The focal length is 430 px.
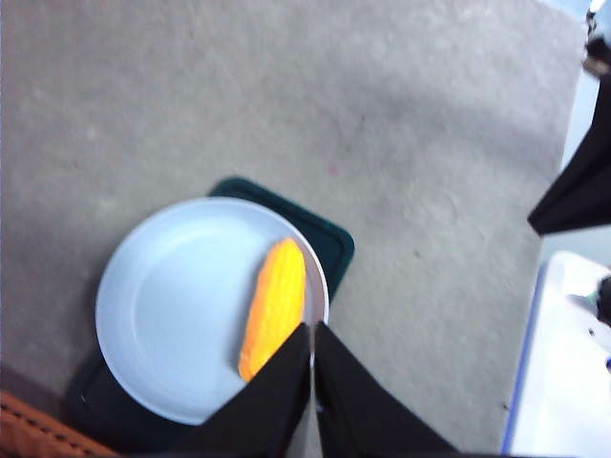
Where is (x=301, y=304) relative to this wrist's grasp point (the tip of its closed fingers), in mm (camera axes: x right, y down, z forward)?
(-12, 41, 279)

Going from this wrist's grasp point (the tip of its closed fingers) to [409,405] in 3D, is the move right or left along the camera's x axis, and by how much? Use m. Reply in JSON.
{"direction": "right", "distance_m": 0.088}

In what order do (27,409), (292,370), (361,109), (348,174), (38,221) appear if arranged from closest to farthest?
(292,370)
(27,409)
(38,221)
(348,174)
(361,109)

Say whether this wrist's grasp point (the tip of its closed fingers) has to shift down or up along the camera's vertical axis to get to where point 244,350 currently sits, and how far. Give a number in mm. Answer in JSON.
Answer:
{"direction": "down", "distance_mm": 74}

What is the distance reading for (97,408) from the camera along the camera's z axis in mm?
363

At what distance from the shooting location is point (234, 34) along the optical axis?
586mm

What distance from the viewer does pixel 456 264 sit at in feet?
1.557

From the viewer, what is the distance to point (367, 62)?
23.52 inches

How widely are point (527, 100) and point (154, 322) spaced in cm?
55.6

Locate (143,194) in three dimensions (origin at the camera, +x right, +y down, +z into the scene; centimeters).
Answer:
(-18.0, -3.8, 46.3)

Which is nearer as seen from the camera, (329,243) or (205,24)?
(329,243)

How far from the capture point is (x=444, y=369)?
42.0 centimetres

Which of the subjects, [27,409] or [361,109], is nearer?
[27,409]

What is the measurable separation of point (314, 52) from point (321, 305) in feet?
1.195

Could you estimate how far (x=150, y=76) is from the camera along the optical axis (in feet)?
1.753

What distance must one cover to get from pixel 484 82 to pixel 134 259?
0.511m

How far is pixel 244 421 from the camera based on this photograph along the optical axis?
0.074 meters

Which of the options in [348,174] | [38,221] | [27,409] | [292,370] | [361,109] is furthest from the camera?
[361,109]

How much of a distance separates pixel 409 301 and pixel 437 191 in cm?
14.6

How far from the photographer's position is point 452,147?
549 millimetres

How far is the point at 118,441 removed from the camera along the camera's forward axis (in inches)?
13.93

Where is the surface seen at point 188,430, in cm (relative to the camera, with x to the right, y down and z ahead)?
(-10.4, 16.9, 36.5)

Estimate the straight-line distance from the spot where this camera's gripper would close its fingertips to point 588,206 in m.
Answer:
0.184

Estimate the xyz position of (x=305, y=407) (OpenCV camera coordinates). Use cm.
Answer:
(-0.2, 4.4, 10.8)

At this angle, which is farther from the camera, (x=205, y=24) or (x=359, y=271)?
(x=205, y=24)

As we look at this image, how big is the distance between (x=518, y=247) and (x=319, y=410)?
0.449 m

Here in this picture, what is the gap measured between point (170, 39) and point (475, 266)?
18.61 inches
